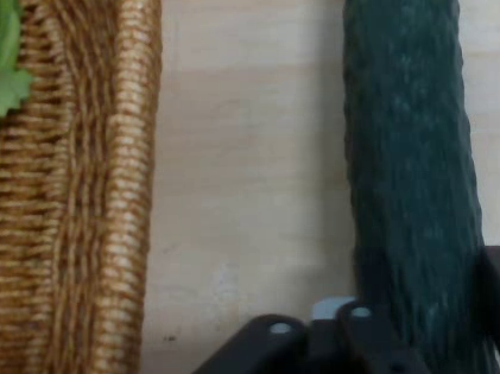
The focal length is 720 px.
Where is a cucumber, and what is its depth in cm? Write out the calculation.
Pixel: (416, 210)
Edges: (348, 168), (470, 155)
Size in the image = √((470 − 348)² + (168 − 155)²) = 123 px
Real size ≈ 3.4 cm
Distance from the camera = focal length × real size / size in the image = 720 × 3.4 / 123 = 19.9 cm
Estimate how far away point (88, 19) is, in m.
0.26
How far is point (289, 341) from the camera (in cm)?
13.9
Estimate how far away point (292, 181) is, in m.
0.25
